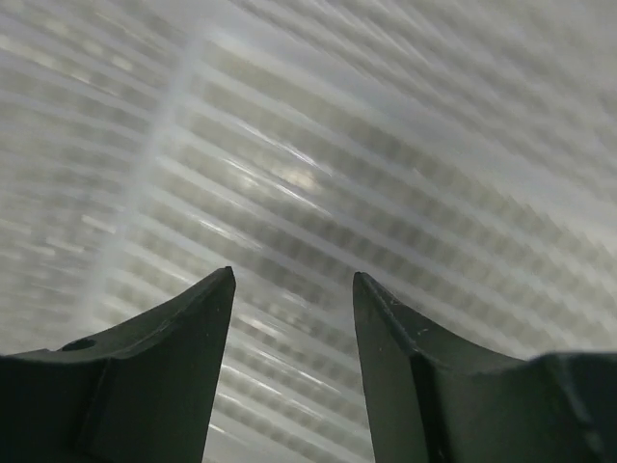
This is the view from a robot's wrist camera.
Prompt: What distance is the flat white slotted basket @ (318, 183) from the camera at in cm? Round it.
Response: about 18 centimetres

Prompt: how far is it the flat white slotted basket @ (318, 183) to pixel (100, 52)
I need it in cm. Round it.
Response: about 12 centimetres

Prompt: Pixel (523, 245) is how far from the camera in cm? Round it.
Response: about 18 centimetres

Prompt: Work out how far pixel (523, 245) is from pixel (472, 121). I need it in cm. Round it.
Response: about 6 centimetres

Prompt: Pixel (142, 228) is how far from the camera in cm? Round it.
Response: about 19 centimetres

